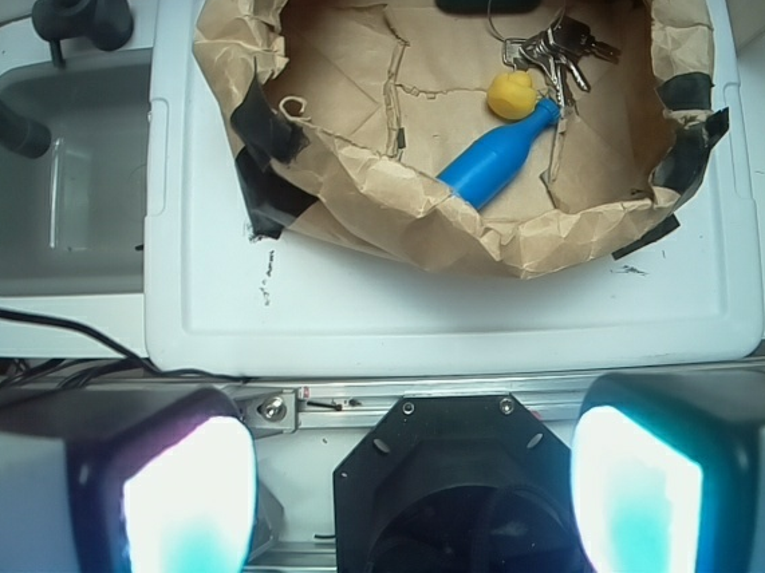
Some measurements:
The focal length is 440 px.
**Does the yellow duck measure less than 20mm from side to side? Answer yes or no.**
No

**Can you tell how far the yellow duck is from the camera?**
278mm

